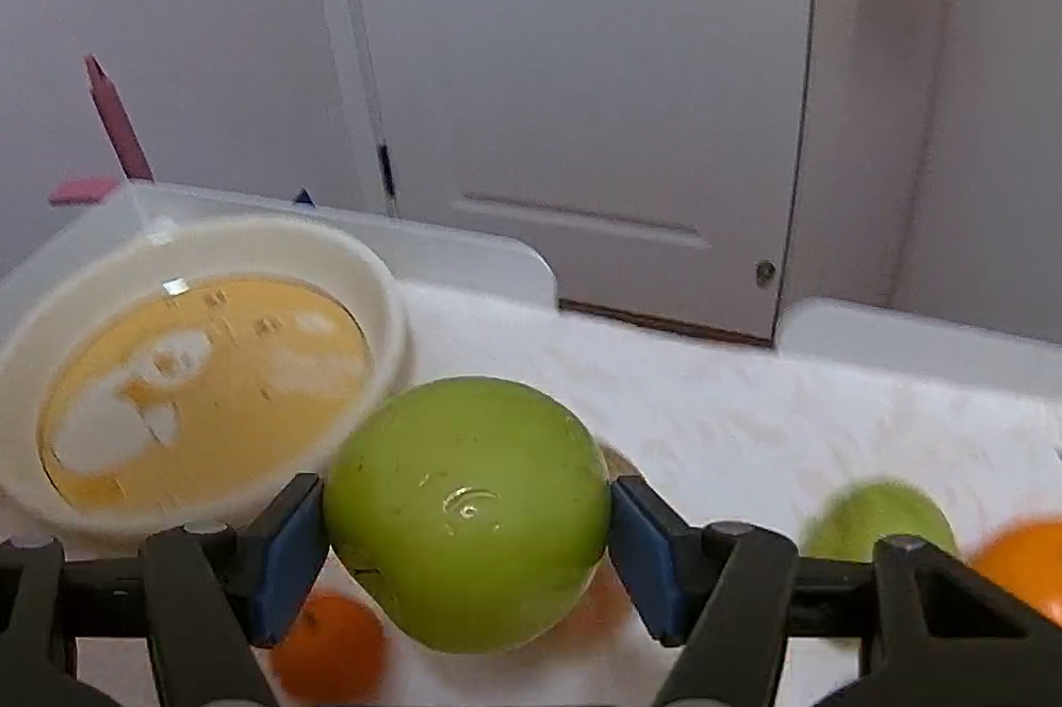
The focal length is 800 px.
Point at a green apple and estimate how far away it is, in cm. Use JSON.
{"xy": [466, 511], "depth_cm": 11.6}
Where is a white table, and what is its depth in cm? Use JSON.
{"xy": [719, 383], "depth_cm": 32.2}
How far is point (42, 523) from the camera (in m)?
0.299
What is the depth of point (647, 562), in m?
0.107
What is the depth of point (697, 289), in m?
1.392
